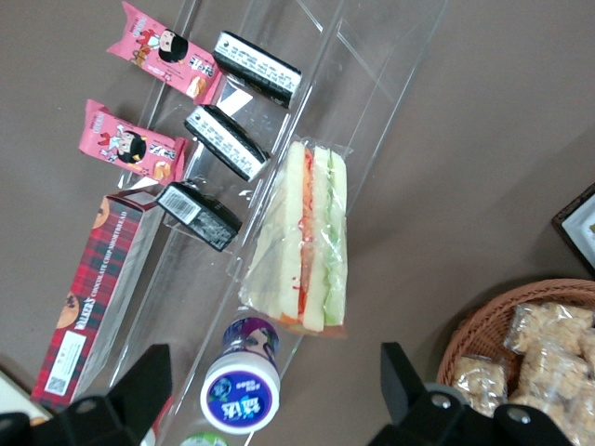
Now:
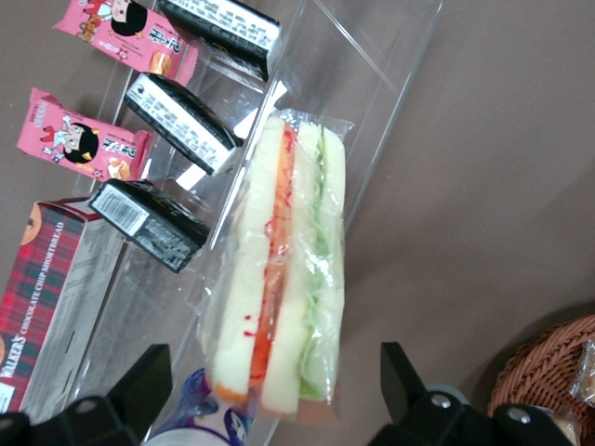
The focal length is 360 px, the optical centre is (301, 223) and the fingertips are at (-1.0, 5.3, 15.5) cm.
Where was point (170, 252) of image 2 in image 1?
[216, 236]
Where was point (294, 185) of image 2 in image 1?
[314, 194]
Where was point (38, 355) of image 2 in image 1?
[104, 312]
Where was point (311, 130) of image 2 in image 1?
[323, 153]
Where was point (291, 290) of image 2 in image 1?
[317, 263]
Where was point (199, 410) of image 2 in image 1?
[245, 343]
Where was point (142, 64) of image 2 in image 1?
[183, 86]
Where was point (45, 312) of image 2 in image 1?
[110, 280]
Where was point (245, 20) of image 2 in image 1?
[276, 70]
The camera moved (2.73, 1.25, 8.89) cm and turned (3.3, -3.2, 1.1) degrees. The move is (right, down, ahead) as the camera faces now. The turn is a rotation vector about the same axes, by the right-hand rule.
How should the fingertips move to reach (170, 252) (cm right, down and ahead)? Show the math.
In image 1: (216, 236)
Lens distortion: small
Corrected for the turn = (216, 236) rotated by (-3.3, 3.2, -1.1) degrees = (237, 258)
Shift in x = 237 − 170 = 67 px
Pixels from centre = 237 − 301 = -64 px
Depth = (focal length × move right − pixels from centre × move ahead) ÷ shift = (360 × 2.73 − (-64) × 8.89) ÷ 67 = (982.8 − (-568.96)) ÷ 67 = 1551.76 ÷ 67 = 23.2 cm
Right of the camera = (x − centre x) × depth ÷ focal length = (170 − 301) × 23.2 ÷ 360 = -8.4 cm
Down from the camera = (y − centre y) × depth ÷ focal length = (252 − 223) × 23.2 ÷ 360 = 1.9 cm
From the fingertips = (right, down, depth) − fingertips = (-8.4, 1.9, 23.2) − (-1.0, 5.3, 15.5) = (-7.4, -3.4, 7.7) cm
Is that point where the fingertips would close? no
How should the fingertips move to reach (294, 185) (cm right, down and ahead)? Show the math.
In image 1: (314, 194)
Lens distortion: small
Corrected for the turn = (314, 194) rotated by (-3.3, 3.2, -1.1) degrees = (334, 214)
Shift in x = 334 − 294 = 40 px
Pixels from centre = 334 − 301 = 33 px
Depth = (focal length × move right − pixels from centre × move ahead) ÷ shift = (360 × 2.73 − 33 × 8.89) ÷ 40 = (982.8 − 293.37) ÷ 40 = 689.43 ÷ 40 = 17.2 cm
Right of the camera = (x − centre x) × depth ÷ focal length = (294 − 301) × 17.2 ÷ 360 = -0.3 cm
Down from the camera = (y − centre y) × depth ÷ focal length = (185 − 223) × 17.2 ÷ 360 = -1.8 cm
From the fingertips = (right, down, depth) − fingertips = (-0.3, -1.8, 17.2) − (-1.0, 5.3, 15.5) = (0.7, -7.1, 1.7) cm
Is that point where the fingertips would close? no
